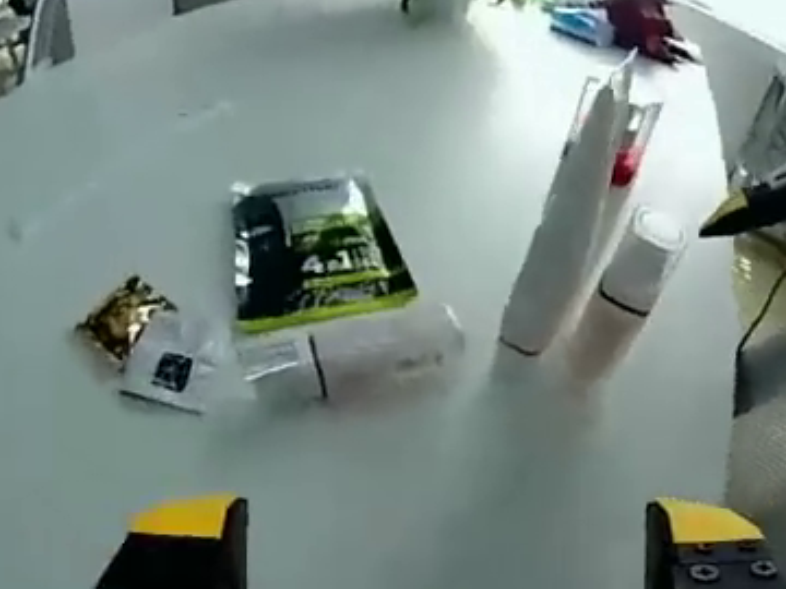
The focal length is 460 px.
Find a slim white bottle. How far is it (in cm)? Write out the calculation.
Position in the image: (551, 278)
Edge pixels: (544, 208), (598, 228)
Size in the image = √((598 - 544)² + (228 - 208)²) = 58 px
True size ≈ 2.4 cm
Depth = focal length × true size / size in the image = 460 × 2.4 / 58 = 19.0 cm
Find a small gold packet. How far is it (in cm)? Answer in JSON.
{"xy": [114, 326], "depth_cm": 25.0}
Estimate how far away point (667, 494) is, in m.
0.227
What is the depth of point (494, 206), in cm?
39.0
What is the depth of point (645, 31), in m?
0.909
